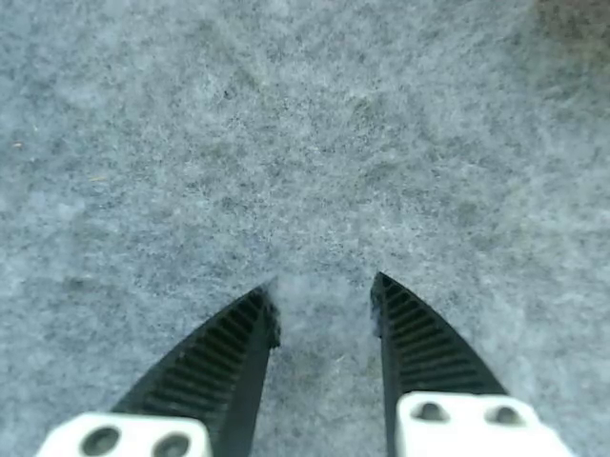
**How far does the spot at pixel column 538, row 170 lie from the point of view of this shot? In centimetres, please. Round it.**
13 centimetres

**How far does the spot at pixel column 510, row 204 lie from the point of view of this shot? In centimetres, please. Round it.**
13 centimetres

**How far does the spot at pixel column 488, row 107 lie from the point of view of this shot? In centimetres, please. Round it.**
13 centimetres

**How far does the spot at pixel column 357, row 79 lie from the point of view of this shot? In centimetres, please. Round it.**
13 centimetres

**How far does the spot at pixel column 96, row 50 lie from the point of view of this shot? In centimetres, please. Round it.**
14 centimetres

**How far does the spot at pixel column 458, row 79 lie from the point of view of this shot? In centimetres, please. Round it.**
13 centimetres

